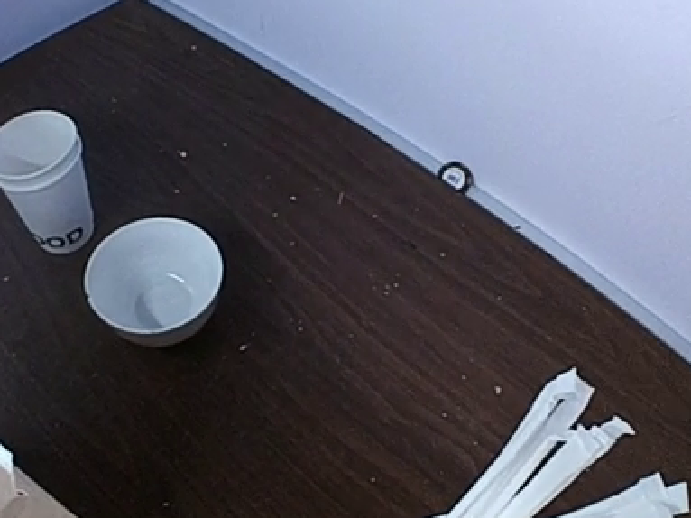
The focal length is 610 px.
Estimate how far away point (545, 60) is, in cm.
49.8
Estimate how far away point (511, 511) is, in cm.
29.5
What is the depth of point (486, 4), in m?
0.512
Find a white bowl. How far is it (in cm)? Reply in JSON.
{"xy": [154, 275], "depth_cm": 55.4}
